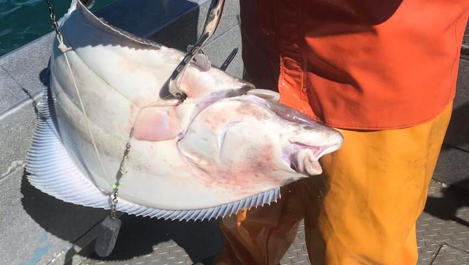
Input: Less than 0.9 m between the lens and the point at <152, 202>?
Output: no
Input: How much is the distance from the point at <265, 175> to the metal chain seen at <120, 179>? Report lengths in metres. Leave out the unit.
Output: 0.34
Input: How far does the camera sit from the point at <291, 156>? Report lengths in metres. Leave out the unit.
Output: 1.53
Input: Tell me how far into the scene the metal chain seen at <120, 179> sits, measured from the camera. Report lengths in metres. Leave out the unit.
Output: 1.65
Input: Need depth of the point at <365, 1> from the camera. Report lengths in metres. Leave out the unit.
Output: 1.59
Input: Please tell me the depth of the point at <265, 175> as seen from the camera. Report lengths in metres. Leave out the unit.
Output: 1.57
